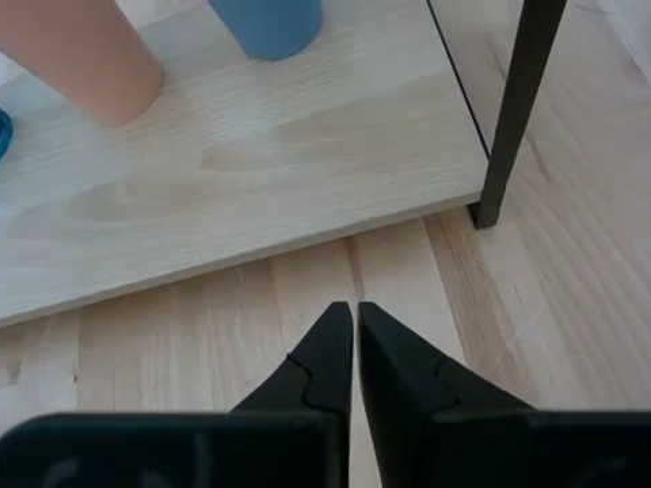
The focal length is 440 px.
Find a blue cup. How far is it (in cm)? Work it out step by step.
Location: (273, 26)
Edges: (229, 30), (319, 30)
Span in pixels = 319 - 229 = 90 px
Actual span ~ 5.2 cm
Distance = focal length * actual span / span in pixels = 440 * 5.2 / 90 = 25.4 cm
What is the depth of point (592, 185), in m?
0.241
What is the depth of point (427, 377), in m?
0.067
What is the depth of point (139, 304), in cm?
29.3
